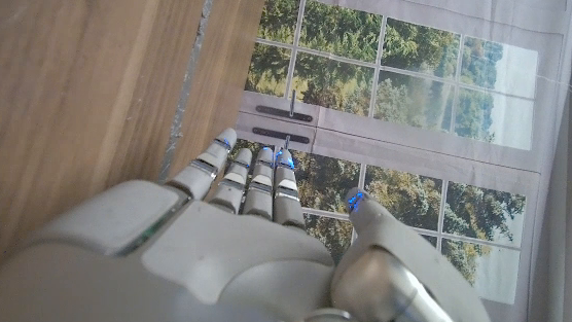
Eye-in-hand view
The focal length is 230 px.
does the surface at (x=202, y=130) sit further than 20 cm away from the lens yes
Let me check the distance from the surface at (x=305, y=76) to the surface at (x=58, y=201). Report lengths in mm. around 470 mm
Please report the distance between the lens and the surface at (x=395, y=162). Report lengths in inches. around 20.2 in
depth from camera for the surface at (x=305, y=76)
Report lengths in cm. around 51.9 cm
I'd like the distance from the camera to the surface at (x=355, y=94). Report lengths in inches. around 20.5 in
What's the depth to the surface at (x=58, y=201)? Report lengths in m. around 0.122 m
